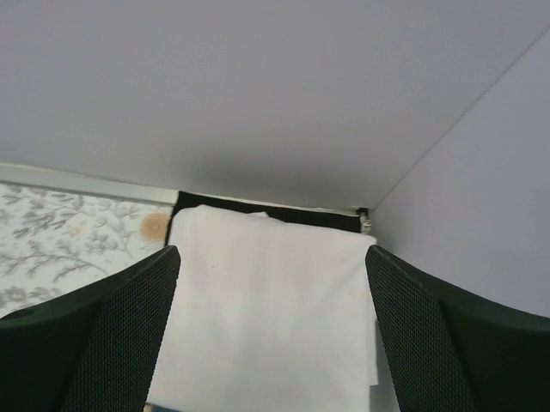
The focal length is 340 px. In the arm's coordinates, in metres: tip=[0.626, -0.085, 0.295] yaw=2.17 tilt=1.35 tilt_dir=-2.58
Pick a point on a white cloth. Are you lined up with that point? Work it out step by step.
White cloth: at (270, 332)
Going straight down, the gripper lands at: (242, 323)
Gap right in the picture ≈ 0.027 m
Gap up in the picture ≈ -0.008 m
Picture right, in the arm's axes = (cos(yaw), sin(yaw)) = (cos(2.17), sin(2.17)) = (-0.564, 0.826)
Picture up, in the arm's axes = (-sin(yaw), cos(yaw)) = (-0.826, -0.564)
Move = gap right × picture right + gap up × picture up = 0.027 × (-0.564, 0.826) + (-0.008) × (-0.826, -0.564) = (-0.009, 0.027) m
Target = tip + move = (0.626, -0.085) + (-0.009, 0.027) = (0.617, -0.058) m
Distance to move = √((-0.009)² + 0.027²) = 0.028 m
Lined up (within 0.02 m)? 0.028 ≥ 0.02, so no
